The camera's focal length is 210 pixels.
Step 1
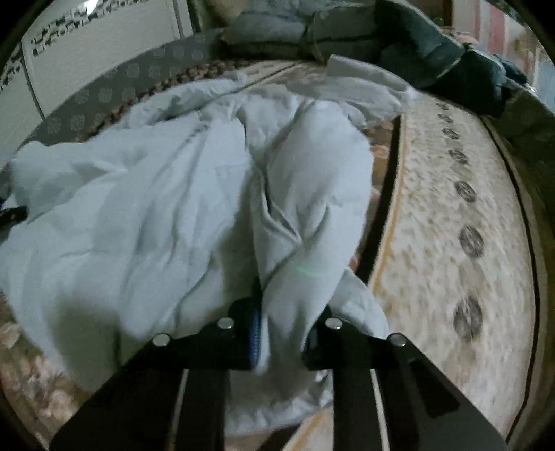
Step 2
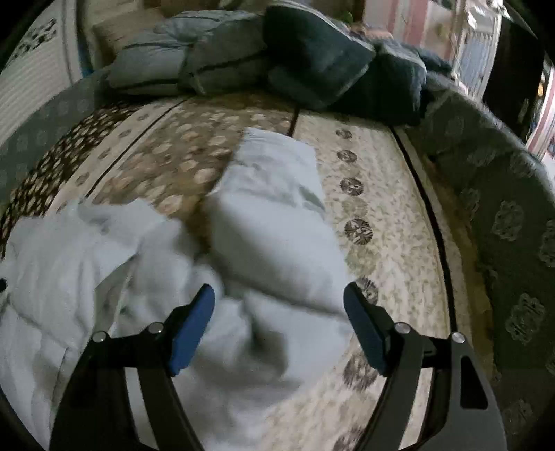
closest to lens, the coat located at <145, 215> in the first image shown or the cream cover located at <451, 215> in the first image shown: the coat
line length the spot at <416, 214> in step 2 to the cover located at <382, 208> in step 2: 8 cm
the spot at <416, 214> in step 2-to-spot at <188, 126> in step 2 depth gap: 14 cm
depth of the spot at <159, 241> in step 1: 14 cm
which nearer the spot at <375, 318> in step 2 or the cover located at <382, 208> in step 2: the spot at <375, 318> in step 2
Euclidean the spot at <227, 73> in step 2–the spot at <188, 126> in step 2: 30 cm
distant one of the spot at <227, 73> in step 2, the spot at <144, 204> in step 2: the spot at <227, 73> in step 2
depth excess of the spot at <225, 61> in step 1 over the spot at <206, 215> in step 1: 69 cm
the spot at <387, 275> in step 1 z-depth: 19 cm
